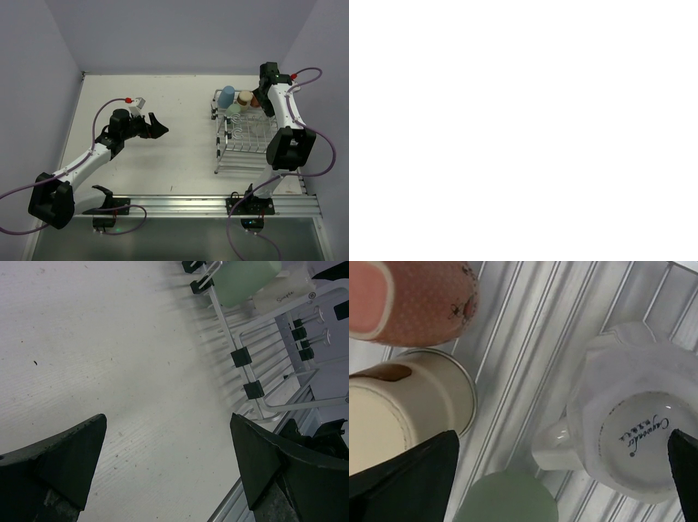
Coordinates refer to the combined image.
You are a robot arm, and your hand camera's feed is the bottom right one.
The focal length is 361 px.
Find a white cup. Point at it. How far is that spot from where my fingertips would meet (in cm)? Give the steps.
Where the fingertips would meet: pixel (561, 433), depth: about 14.9 cm
White cup: pixel (644, 412), depth: about 14.8 cm
Forward = object depth - fingertip depth = 14.8 - 14.9 = -0.1 cm
Right of the fingertips: about 3.4 cm
Down from the fingertips: about -0.9 cm
Total distance = sqrt(forward^2 + right^2 + down^2) = sqrt((-0.1)^2 + 3.4^2 + (-0.9)^2) = 3.5 cm
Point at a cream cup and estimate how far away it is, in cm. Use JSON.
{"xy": [388, 416], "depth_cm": 19.0}
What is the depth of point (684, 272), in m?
0.28
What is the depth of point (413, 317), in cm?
18.7
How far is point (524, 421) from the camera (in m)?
0.32
